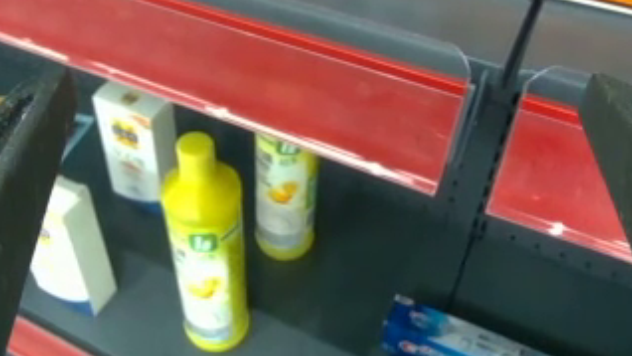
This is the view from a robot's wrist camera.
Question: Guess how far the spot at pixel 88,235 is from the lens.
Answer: Approx. 0.558 m

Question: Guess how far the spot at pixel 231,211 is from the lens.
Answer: Approx. 0.478 m

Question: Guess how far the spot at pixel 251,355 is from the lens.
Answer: Approx. 0.593 m

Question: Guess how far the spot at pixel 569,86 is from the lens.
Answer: Approx. 0.210 m

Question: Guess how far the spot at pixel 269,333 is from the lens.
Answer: Approx. 0.606 m

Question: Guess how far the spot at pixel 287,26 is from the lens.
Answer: Approx. 0.236 m

